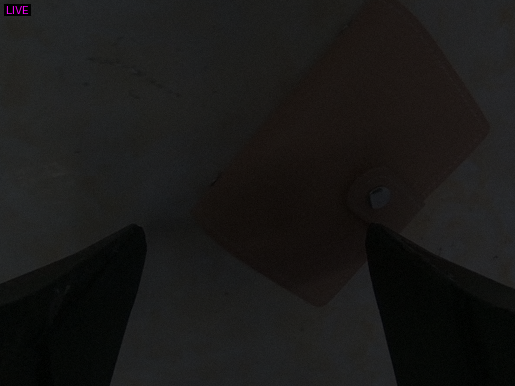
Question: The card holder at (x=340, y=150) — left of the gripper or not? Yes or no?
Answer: no

